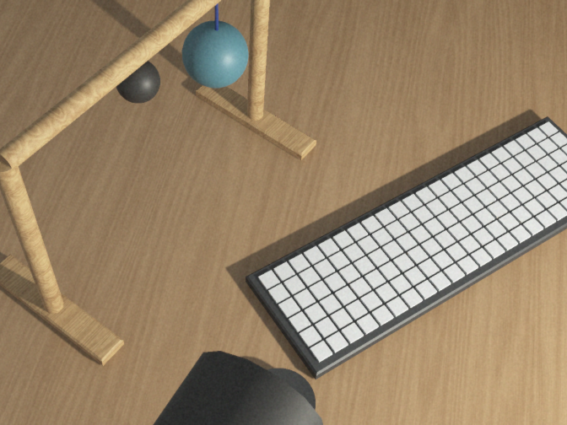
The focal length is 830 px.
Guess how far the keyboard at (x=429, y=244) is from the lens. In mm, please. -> About 895 millimetres.
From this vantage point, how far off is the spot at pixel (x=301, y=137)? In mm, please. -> About 976 millimetres.
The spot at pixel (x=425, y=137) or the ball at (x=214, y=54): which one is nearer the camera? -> The ball at (x=214, y=54).
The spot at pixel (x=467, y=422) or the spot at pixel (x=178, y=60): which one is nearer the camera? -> The spot at pixel (x=467, y=422).
